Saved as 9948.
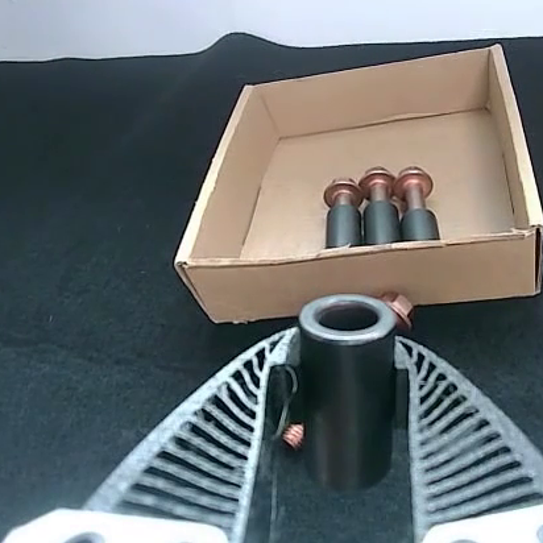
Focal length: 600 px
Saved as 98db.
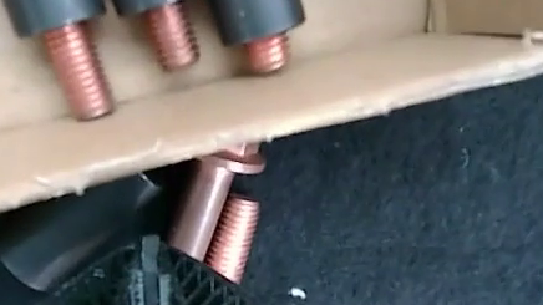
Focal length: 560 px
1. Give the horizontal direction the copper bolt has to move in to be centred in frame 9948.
left
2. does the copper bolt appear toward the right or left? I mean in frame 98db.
left
